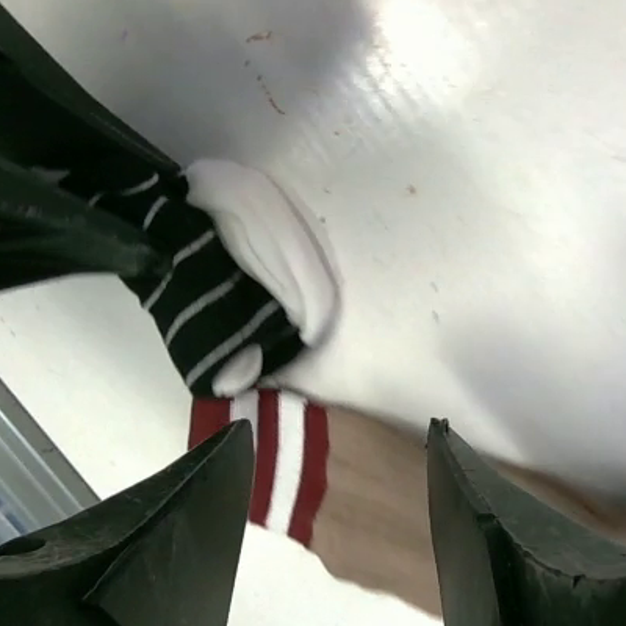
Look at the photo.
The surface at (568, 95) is 0 millimetres above the table.
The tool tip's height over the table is 63 millimetres.
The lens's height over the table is 175 millimetres.
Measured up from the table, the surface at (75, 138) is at 39 millimetres.
